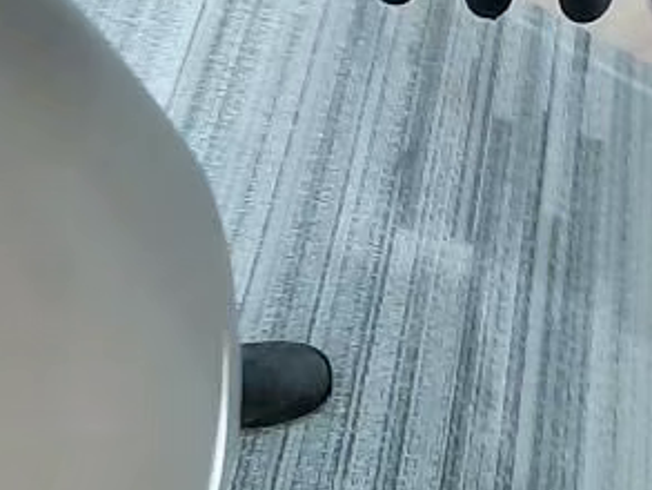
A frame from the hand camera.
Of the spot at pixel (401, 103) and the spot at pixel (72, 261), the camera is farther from the spot at pixel (401, 103).
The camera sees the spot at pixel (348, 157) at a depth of 24.8 inches.
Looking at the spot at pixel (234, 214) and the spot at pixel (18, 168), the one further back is the spot at pixel (234, 214).
